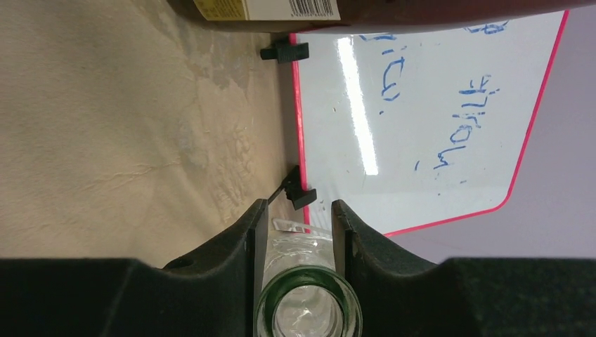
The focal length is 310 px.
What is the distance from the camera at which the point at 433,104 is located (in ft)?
1.080

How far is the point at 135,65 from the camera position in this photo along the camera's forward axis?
0.164 m

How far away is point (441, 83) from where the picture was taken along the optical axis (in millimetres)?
319

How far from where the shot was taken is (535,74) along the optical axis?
0.343 m

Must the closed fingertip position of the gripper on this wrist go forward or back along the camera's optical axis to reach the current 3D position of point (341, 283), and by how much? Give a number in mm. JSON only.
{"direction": "back", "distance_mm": 55}

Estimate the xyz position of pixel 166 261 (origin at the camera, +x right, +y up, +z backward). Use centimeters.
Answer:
(-9.6, -6.2, -21.3)

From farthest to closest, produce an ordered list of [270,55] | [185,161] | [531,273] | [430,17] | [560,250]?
[560,250] → [270,55] → [185,161] → [430,17] → [531,273]

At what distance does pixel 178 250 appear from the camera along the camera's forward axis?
221 mm

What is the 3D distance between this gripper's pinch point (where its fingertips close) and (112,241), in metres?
0.112

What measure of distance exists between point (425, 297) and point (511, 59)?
0.376 meters

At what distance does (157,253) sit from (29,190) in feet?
0.290

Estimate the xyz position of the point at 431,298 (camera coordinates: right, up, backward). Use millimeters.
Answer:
(18, -18, -44)

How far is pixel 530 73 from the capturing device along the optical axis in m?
0.341

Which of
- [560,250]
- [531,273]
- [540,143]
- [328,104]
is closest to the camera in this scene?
[531,273]

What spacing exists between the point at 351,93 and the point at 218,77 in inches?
5.23

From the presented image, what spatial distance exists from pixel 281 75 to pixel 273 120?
0.045 meters

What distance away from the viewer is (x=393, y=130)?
0.333 metres

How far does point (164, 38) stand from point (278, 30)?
0.068 metres

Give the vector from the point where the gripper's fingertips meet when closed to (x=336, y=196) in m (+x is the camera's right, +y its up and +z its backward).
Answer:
(0.039, -0.011, -0.206)

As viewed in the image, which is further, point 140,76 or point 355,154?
point 355,154

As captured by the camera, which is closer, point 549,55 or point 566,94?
point 549,55

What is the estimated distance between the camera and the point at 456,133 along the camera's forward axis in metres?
0.355

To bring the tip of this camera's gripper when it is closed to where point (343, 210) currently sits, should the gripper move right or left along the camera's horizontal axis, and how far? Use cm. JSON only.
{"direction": "right", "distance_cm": 1.8}

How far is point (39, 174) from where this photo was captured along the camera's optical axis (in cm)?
13.4

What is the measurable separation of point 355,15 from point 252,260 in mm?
118

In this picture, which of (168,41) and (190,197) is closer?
(168,41)

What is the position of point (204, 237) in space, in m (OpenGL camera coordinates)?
(-0.080, -0.052, -0.246)
